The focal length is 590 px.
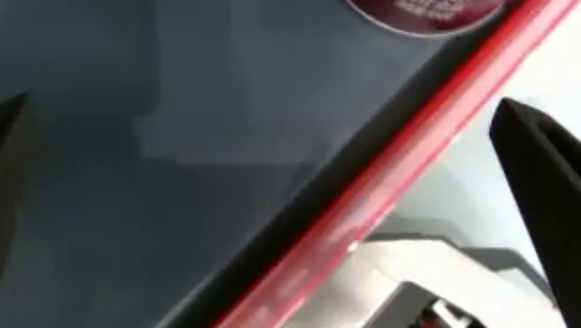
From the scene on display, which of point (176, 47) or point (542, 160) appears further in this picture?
point (176, 47)

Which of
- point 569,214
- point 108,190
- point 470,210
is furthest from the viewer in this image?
point 470,210

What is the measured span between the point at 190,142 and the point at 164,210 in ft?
0.070

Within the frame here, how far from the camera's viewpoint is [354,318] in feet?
3.049

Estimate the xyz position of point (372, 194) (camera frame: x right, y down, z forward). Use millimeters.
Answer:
(25, 9, 189)

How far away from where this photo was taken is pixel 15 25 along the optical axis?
16.6 cm

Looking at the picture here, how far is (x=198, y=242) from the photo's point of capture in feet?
0.550

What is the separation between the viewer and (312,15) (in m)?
0.184

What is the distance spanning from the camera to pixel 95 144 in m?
0.167

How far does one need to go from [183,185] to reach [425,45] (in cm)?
8.8

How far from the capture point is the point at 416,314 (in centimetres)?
96.6

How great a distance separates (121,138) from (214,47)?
39 mm

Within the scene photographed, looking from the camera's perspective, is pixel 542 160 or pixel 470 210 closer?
pixel 542 160

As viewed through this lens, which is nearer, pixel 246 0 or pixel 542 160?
pixel 542 160

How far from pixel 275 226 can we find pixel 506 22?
0.338 feet

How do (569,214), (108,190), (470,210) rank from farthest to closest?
(470,210) → (108,190) → (569,214)

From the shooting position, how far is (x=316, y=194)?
17.8 centimetres

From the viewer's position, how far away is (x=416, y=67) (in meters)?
0.189

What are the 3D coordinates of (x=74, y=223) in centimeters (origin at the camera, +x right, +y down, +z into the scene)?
(-6.1, 1.7, 16.2)

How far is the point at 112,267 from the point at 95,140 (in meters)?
0.037

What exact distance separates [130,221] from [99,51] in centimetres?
5.2

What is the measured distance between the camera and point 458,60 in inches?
7.65

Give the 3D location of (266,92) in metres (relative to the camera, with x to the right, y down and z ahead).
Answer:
(-0.008, -0.022, 0.178)
